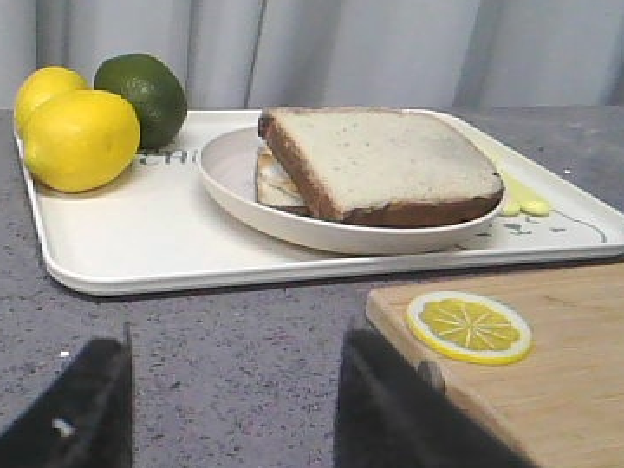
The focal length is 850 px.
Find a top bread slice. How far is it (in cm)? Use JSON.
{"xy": [366, 167], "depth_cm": 50.1}
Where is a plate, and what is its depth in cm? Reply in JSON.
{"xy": [227, 158], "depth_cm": 60.9}
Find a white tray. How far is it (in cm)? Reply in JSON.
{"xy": [148, 233], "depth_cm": 50.2}
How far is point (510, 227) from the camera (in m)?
0.554
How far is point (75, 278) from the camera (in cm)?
42.4
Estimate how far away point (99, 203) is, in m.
0.533
